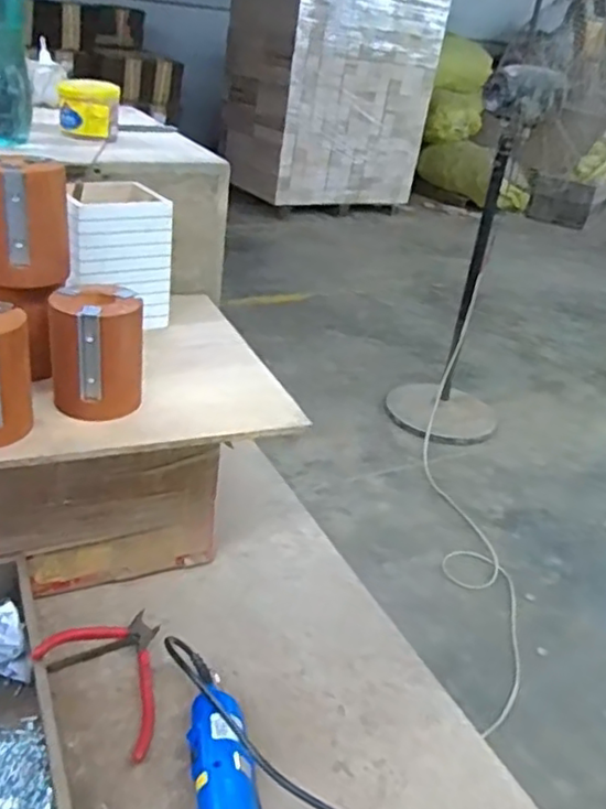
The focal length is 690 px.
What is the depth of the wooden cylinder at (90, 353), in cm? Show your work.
Edge pixels: (96, 284), (96, 422)
True size ~ 12.3 cm
Size in pixels = 422 - 284 = 138 px
Distance = focal length * true size / size in pixels = 690 * 12.3 / 138 = 61.5 cm
